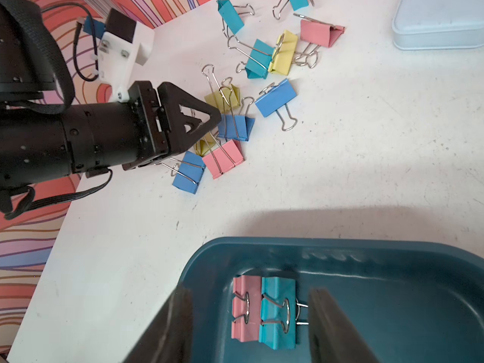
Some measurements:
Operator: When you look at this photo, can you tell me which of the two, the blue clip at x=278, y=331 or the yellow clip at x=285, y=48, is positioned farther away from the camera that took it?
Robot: The yellow clip
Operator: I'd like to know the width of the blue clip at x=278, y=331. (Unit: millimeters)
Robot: 32 millimeters
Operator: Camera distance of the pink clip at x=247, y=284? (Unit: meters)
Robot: 0.242 meters
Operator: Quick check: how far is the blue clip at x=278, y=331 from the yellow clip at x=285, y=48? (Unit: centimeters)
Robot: 31.3 centimeters
